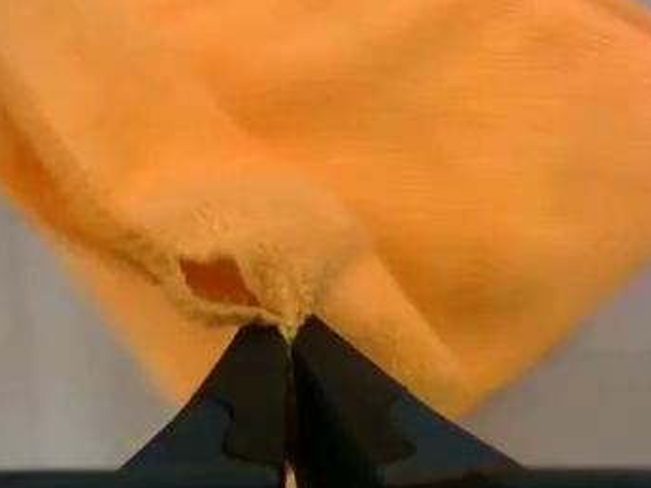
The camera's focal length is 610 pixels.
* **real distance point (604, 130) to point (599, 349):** 55 mm.
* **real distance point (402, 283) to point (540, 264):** 34 mm.
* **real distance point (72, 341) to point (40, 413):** 27 mm.
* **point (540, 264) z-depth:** 164 mm.
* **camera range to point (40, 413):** 197 mm.
